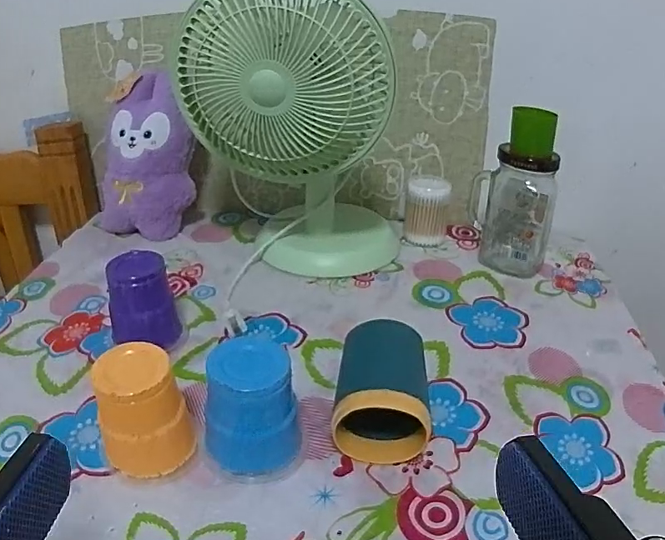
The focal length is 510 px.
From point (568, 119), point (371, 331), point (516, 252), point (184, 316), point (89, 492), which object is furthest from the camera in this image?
point (568, 119)

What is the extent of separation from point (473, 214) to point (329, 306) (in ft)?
0.97

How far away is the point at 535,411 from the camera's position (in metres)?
0.38

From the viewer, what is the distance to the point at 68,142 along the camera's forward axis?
64.8 centimetres

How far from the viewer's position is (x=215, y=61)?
441 millimetres

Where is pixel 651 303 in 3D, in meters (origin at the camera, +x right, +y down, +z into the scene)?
(0.528, 0.049, 0.729)

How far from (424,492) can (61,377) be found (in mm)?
319

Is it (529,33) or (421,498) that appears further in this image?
(529,33)

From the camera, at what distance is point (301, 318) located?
1.626 feet

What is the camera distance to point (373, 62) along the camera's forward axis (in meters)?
0.43

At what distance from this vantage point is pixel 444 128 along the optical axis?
2.130ft

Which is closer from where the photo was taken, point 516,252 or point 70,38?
point 516,252

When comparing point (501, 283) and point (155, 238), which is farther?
point (155, 238)

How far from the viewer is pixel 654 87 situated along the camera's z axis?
580 millimetres

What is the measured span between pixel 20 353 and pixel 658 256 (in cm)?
86.5

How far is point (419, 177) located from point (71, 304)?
444mm

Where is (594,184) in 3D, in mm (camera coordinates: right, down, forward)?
(375, -124, 658)

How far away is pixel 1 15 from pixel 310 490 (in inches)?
30.99

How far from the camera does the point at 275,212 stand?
73.0 centimetres

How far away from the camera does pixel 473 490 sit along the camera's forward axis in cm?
31.7

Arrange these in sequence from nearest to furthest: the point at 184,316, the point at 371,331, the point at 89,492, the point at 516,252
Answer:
the point at 89,492
the point at 371,331
the point at 184,316
the point at 516,252

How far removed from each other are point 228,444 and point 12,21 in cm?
71.5

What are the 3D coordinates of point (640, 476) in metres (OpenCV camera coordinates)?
(0.239, 0.151, 0.317)
